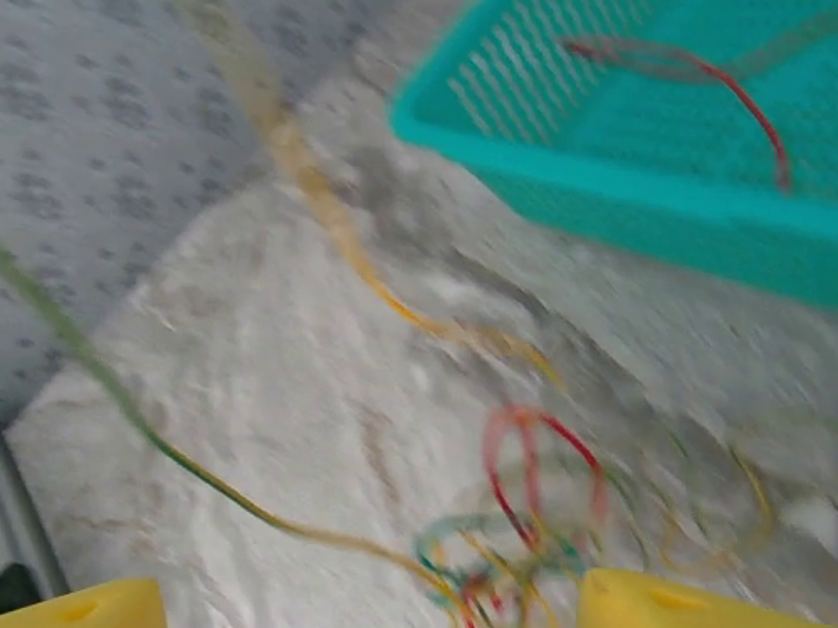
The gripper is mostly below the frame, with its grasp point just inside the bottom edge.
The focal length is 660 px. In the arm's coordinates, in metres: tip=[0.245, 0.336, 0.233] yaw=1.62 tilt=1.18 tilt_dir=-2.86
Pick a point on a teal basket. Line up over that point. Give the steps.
Teal basket: pixel (598, 145)
Spot straight below the gripper: below the picture
Offset right in the picture ≈ 0.062 m
Offset up in the picture ≈ 0.324 m
Picture right, in the arm's axes = (cos(yaw), sin(yaw)) = (cos(1.62), sin(1.62)) = (-0.049, 0.999)
Picture up, in the arm's axes = (-sin(yaw), cos(yaw)) = (-0.999, -0.049)
Move = offset right × picture right + offset up × picture up = 0.062 × (-0.049, 0.999) + 0.324 × (-0.999, -0.049) = (-0.327, 0.046) m
New position = tip + move = (0.245, 0.336) + (-0.327, 0.046) = (-0.082, 0.382) m
Distance to move = √((-0.327)² + 0.046²) = 0.330 m
Already lined up (within 0.02 m)? 0.330 ≥ 0.02, so no
